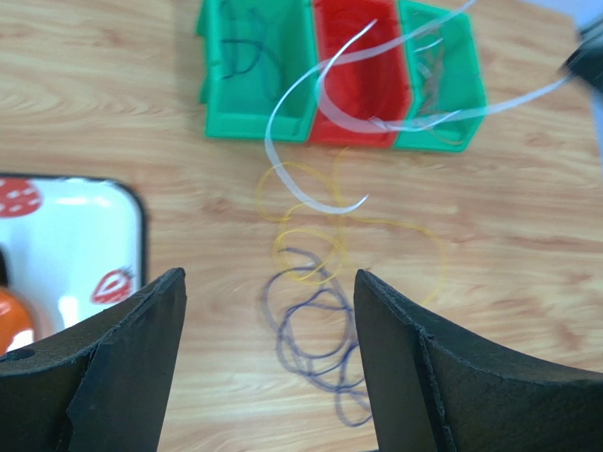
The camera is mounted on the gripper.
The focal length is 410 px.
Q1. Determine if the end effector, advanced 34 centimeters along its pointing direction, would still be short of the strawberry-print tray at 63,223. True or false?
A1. false

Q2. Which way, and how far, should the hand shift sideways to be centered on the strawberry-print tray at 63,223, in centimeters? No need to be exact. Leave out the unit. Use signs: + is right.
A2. -20

